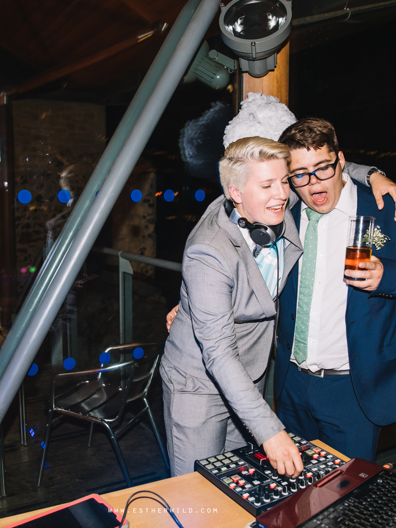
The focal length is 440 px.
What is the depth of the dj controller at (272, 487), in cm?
109.4
